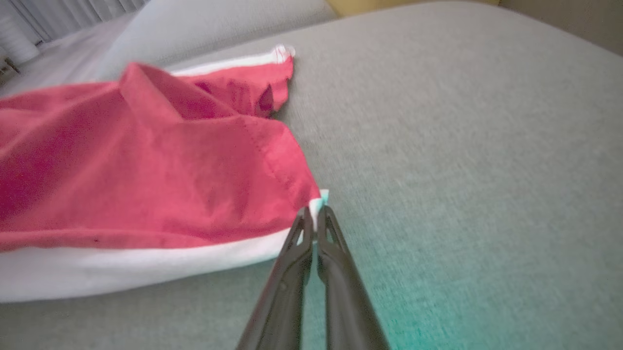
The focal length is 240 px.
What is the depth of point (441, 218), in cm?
12.3
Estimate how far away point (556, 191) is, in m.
0.123
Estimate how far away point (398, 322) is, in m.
0.103
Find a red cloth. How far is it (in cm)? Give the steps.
Location: (148, 166)
Edge pixels: (154, 68), (160, 247)
Span in the image = √((160 - 154)² + (247 - 68)²) = 179 px
True span ≈ 8.7 cm
Distance from the camera = focal length · true span / span in the image = 240 · 8.7 / 179 = 11.7 cm
